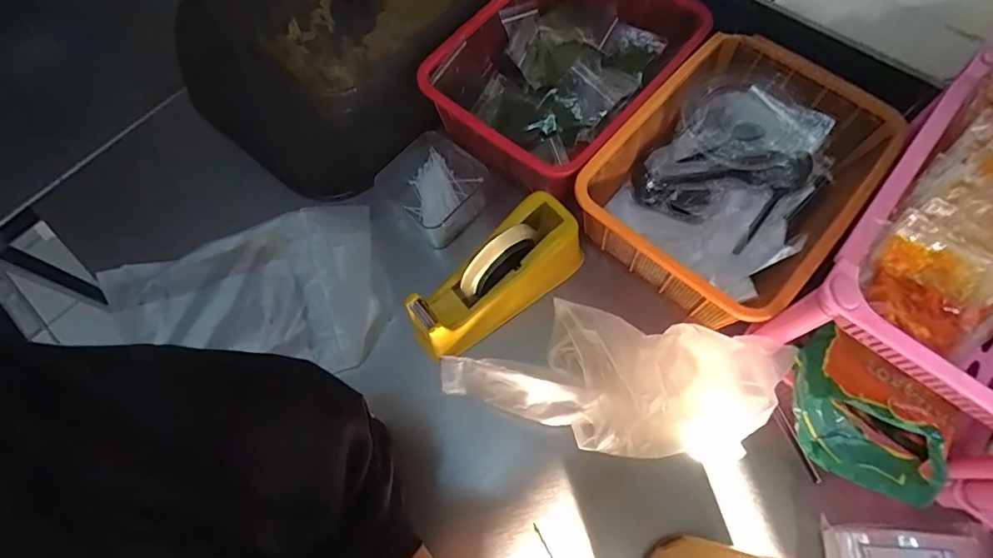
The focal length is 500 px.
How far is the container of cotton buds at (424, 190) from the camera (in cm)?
59.5
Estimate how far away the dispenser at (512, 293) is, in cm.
50.2
